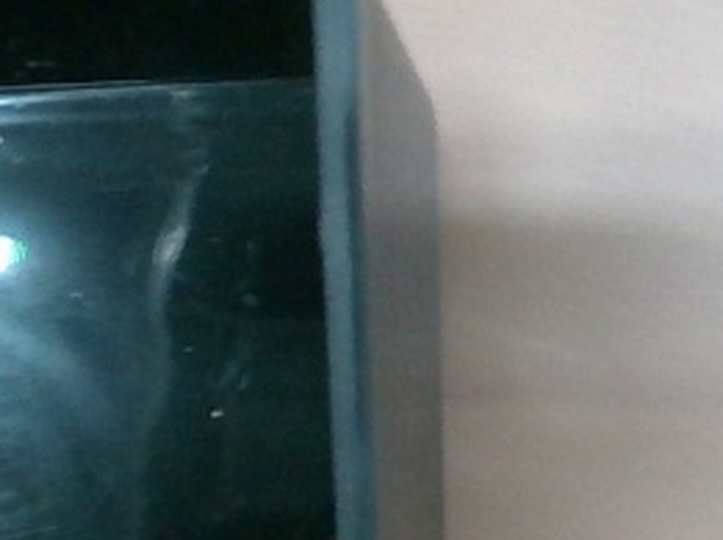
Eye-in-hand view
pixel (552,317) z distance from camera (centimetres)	28.8
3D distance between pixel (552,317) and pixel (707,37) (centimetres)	8.4
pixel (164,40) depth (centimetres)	18.6
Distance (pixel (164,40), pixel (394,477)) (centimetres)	9.4
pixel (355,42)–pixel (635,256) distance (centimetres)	18.8
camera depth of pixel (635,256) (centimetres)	28.1
